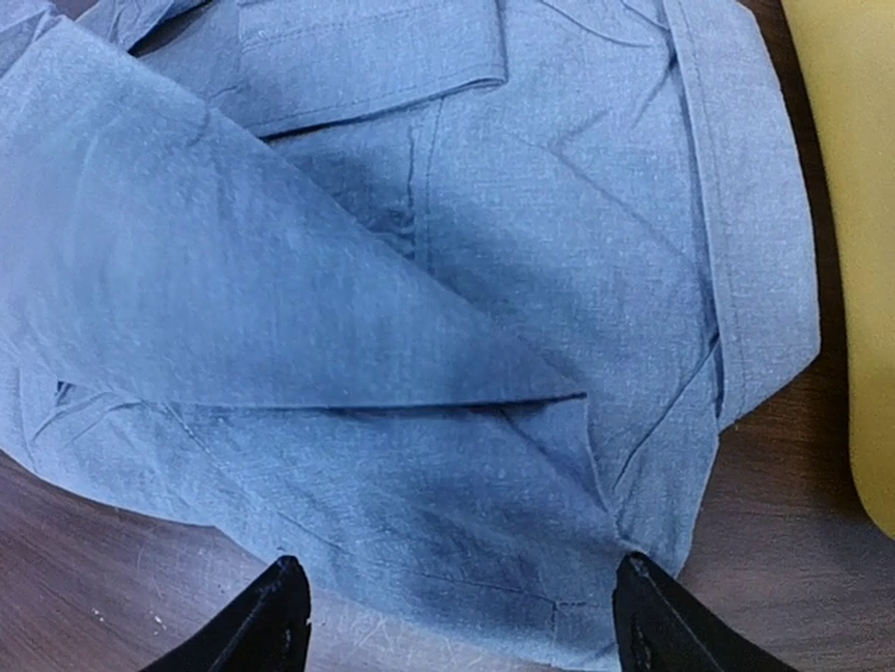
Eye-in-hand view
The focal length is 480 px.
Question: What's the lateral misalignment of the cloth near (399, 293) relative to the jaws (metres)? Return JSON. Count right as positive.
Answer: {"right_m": -0.017}

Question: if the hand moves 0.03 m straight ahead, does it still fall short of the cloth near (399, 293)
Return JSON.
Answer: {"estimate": true}

